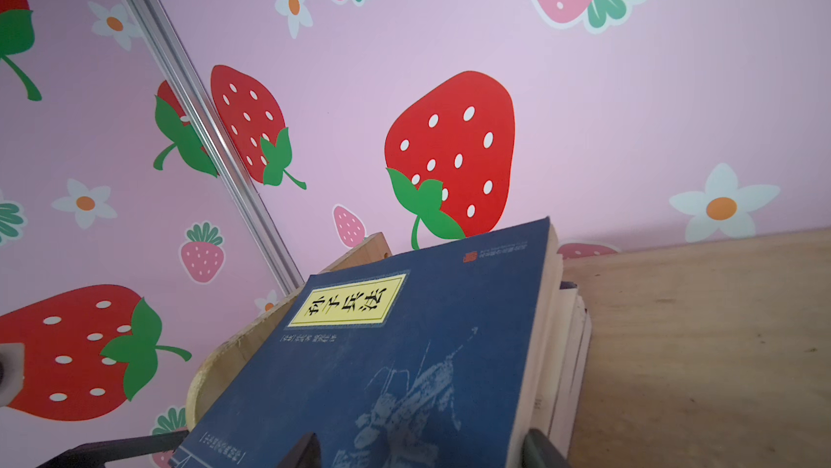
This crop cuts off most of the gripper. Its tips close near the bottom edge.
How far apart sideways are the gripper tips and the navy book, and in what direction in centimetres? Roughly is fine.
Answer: 1 centimetre to the left
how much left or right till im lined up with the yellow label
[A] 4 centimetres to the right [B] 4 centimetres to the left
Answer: [B] 4 centimetres to the left
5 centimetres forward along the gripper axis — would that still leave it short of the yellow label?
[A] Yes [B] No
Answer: [A] Yes
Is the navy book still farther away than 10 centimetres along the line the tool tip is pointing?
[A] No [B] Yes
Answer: [A] No
